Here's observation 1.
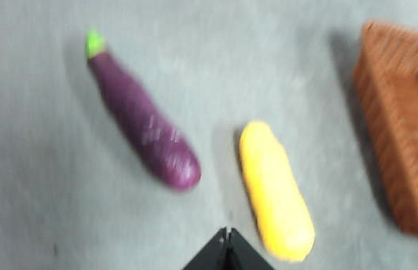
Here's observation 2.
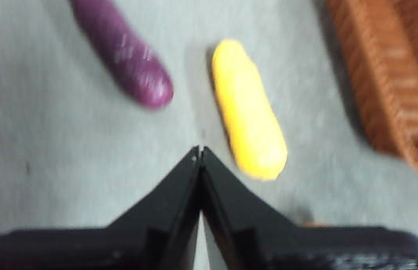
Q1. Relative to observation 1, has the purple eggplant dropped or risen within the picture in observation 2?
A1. Risen

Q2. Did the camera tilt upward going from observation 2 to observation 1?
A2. Yes

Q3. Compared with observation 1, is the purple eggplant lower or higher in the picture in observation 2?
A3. Higher

